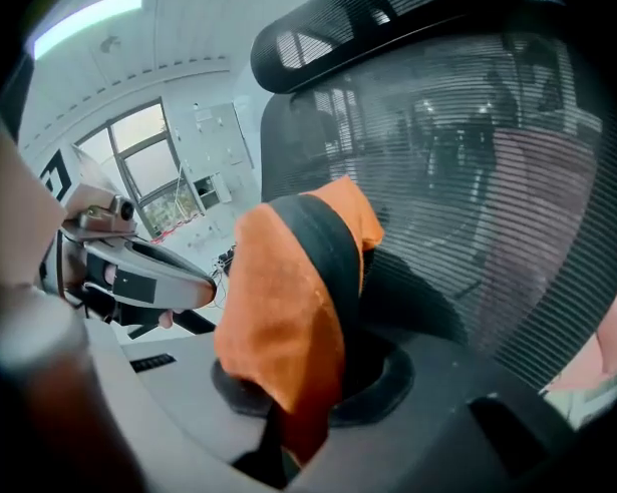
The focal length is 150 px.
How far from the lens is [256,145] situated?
1989 mm

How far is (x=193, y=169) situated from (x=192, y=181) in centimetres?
15.7

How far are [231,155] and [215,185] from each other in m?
0.487

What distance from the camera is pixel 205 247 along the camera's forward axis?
203.3 cm

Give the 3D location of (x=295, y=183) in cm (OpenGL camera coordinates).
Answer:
(-2.2, 10.4, -23.9)

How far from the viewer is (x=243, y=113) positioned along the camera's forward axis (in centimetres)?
175.2

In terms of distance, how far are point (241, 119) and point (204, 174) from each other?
3.328ft

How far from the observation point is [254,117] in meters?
1.935

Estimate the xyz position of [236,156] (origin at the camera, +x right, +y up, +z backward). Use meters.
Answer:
(-1.052, 1.275, -1.870)

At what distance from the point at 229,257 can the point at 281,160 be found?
1298 millimetres

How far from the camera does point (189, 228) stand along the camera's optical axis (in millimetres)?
1855

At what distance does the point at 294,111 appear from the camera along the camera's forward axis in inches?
8.05

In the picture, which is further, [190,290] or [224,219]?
[224,219]

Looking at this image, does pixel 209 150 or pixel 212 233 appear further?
pixel 212 233

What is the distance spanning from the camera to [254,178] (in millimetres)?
2159

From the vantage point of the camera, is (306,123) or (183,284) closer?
(183,284)

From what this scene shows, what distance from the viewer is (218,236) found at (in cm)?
211.1
